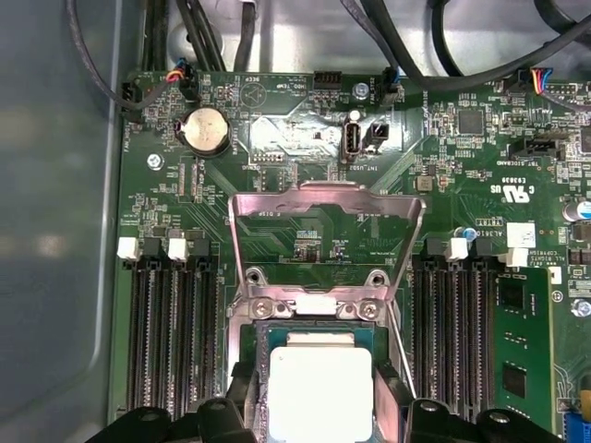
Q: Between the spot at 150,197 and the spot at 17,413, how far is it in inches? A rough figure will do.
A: 4
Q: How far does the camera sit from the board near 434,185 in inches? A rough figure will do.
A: 7
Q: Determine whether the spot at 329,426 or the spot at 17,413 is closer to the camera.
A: spot at 17,413
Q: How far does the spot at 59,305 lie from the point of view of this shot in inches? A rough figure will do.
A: 5
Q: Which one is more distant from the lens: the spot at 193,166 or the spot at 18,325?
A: spot at 193,166
